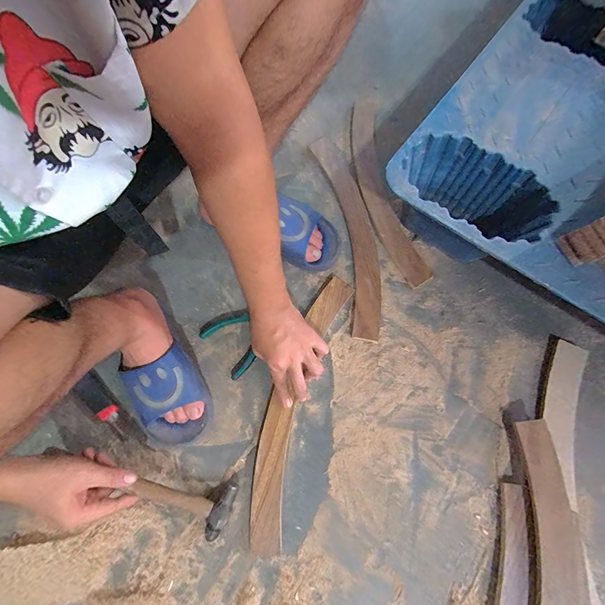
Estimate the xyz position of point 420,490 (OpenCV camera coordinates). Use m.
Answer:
(0.182, 0.289, 0.471)

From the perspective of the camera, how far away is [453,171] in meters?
0.529

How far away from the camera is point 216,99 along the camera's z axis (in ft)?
0.790

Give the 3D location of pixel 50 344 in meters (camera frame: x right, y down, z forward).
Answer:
(-0.202, 0.034, 0.246)

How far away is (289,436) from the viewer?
500 mm

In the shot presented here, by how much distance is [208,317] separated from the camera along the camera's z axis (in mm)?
569

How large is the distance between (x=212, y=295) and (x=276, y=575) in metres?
0.452

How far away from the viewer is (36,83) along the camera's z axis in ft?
0.630

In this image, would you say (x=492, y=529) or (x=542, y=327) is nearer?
(x=492, y=529)

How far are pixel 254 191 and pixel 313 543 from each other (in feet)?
1.634

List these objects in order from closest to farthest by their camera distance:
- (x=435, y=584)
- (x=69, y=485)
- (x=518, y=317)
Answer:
(x=69, y=485)
(x=435, y=584)
(x=518, y=317)

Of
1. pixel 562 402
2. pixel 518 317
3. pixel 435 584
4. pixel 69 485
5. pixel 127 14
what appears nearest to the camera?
pixel 127 14

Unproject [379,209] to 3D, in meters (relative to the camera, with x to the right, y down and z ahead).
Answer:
(0.152, -0.184, 0.607)

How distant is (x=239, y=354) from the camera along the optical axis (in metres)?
0.545

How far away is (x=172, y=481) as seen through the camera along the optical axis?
0.491 metres

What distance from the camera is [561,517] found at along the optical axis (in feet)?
1.373

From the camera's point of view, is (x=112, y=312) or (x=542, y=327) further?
(x=542, y=327)

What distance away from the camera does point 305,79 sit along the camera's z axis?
1.106 feet

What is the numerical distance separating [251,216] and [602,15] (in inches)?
30.98

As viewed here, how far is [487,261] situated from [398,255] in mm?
167

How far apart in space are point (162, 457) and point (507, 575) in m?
0.536

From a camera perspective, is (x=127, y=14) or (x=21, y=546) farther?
(x=21, y=546)

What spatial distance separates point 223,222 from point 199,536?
468mm
